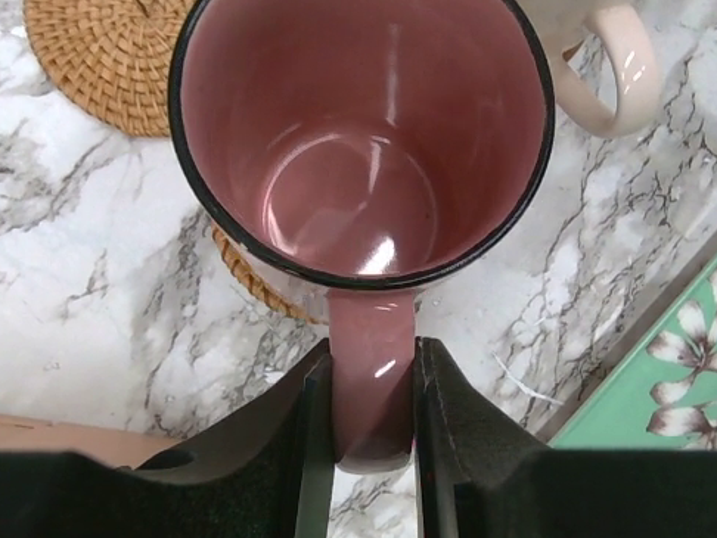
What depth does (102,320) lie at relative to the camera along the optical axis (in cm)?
25.7

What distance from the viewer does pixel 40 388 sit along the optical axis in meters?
0.26

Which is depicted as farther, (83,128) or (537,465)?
(83,128)

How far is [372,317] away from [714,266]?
20.8 centimetres

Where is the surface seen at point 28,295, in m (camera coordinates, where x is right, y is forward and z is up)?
(-0.140, 0.256, -0.011)

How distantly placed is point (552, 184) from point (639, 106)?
0.277 feet

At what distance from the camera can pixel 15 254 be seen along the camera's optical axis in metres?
0.26

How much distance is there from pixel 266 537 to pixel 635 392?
23.7 centimetres

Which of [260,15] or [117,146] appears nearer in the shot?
[260,15]

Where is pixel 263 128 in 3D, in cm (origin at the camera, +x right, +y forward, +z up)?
(-2.6, 16.2, 3.8)

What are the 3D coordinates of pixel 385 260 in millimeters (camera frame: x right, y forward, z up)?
(8, 170, 3)

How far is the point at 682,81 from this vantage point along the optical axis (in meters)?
0.26

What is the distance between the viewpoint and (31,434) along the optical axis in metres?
0.24

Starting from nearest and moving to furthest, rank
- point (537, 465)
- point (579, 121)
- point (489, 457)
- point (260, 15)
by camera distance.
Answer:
point (537, 465) < point (489, 457) < point (260, 15) < point (579, 121)

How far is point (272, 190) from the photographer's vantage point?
0.575 ft

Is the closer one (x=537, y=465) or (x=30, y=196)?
(x=537, y=465)

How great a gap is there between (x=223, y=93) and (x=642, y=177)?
206 mm

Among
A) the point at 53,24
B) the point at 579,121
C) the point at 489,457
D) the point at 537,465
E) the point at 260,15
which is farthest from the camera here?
the point at 53,24

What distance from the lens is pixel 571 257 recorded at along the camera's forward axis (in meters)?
0.26

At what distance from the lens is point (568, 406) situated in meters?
0.26

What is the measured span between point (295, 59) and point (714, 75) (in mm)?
219

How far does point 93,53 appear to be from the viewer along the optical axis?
0.25m

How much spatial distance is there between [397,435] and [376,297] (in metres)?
0.03
